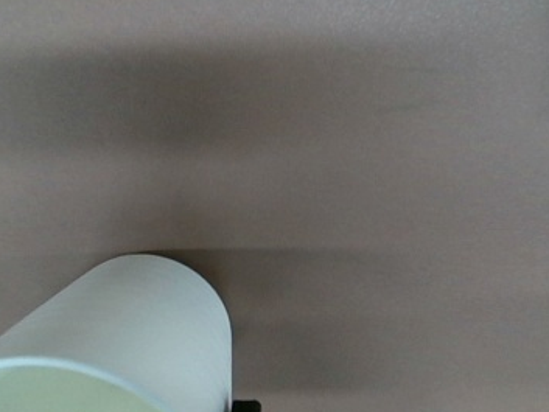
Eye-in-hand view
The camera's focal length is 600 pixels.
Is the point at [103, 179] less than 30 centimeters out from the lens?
Yes.
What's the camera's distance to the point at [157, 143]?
18.0 centimeters.
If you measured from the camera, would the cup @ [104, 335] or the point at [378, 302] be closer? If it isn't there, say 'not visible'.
The cup @ [104, 335].
